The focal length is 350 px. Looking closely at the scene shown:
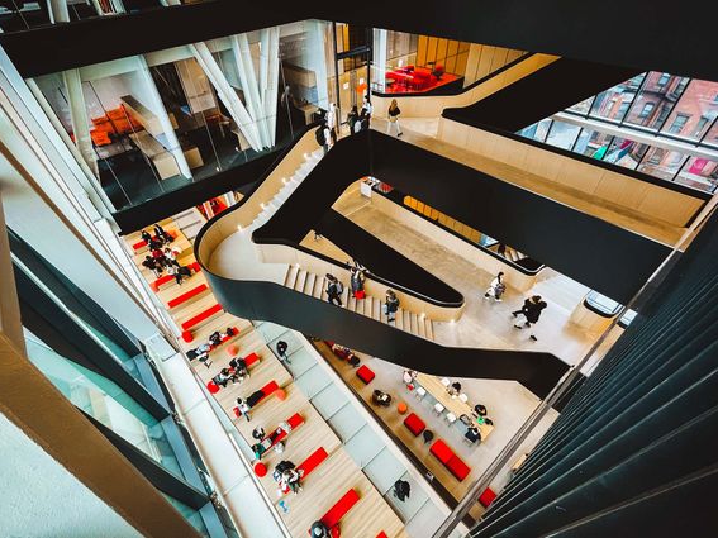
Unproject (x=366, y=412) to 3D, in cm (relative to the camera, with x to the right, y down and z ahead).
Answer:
(24, 483, 1177)

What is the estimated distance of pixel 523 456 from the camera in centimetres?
1175

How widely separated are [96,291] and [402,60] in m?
19.9

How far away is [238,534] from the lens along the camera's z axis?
5.73 m

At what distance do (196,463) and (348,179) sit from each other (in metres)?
9.70

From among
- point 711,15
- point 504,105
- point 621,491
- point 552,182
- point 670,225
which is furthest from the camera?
point 504,105

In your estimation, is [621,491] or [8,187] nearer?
[621,491]

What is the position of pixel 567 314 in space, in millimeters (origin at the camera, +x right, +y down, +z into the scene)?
(6807, 1487, 11523)

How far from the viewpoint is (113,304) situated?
4.59 meters

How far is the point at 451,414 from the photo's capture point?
39.6ft

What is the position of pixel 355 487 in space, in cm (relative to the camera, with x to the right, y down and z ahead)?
(-13, 665, 1057)

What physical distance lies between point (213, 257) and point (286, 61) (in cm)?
908

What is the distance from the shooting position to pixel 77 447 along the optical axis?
1038mm

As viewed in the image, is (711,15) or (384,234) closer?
(711,15)

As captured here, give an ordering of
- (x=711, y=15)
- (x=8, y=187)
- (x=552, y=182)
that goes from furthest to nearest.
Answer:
(x=552, y=182) > (x=711, y=15) > (x=8, y=187)

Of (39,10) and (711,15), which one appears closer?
(711,15)

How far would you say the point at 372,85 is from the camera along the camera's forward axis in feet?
59.5

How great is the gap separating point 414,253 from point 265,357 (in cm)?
719

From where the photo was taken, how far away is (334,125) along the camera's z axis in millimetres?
13131

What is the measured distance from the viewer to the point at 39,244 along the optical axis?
3.01 m

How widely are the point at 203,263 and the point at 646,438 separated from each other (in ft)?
31.9

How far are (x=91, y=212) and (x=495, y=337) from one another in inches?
515

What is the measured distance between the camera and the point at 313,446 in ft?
37.2
